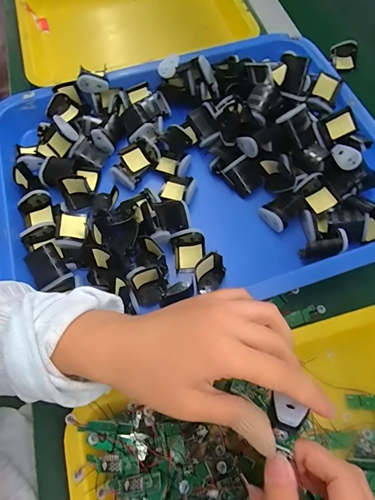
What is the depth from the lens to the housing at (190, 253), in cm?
34.7
